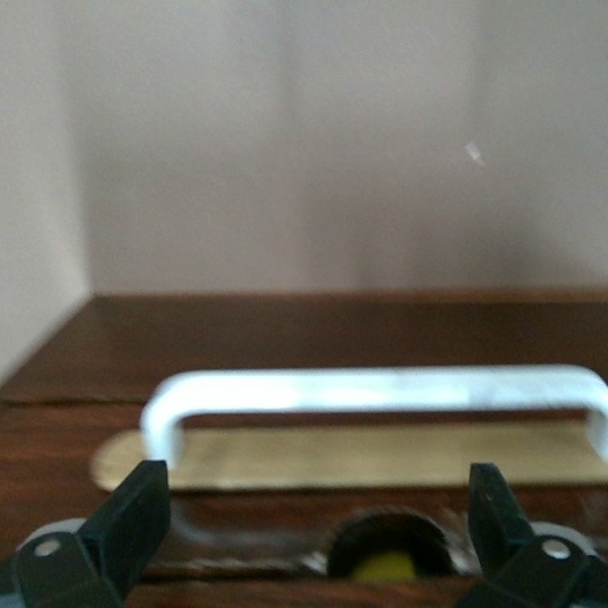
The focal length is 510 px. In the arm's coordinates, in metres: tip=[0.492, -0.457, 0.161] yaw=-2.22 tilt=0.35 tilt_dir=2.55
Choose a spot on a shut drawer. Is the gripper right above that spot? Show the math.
Shut drawer: at (319, 359)
Spot straight below the gripper: (320, 456)
Gap right in the picture ≈ -0.003 m
Gap up in the picture ≈ -0.008 m (as if seen from straight overhead; perspective puts the point's pixel above the landing spot)
Picture right, in the arm's axes = (cos(yaw), sin(yaw)) = (cos(-2.22), sin(-2.22)) = (-0.605, -0.797)
Picture up, in the arm's axes = (-sin(yaw), cos(yaw)) = (0.797, -0.605)
Move = gap right * picture right + gap up * picture up = -0.003 * (-0.605, -0.797) + (-0.008) * (0.797, -0.605) = (-0.005, 0.007) m
New position = tip + move = (0.492, -0.457) + (-0.005, 0.007) = (0.487, -0.450) m
Distance to move = sqrt((-0.005)^2 + 0.007^2) = 0.009 m
Lined up (within 0.02 m)? 0.009 < 0.02, so yes
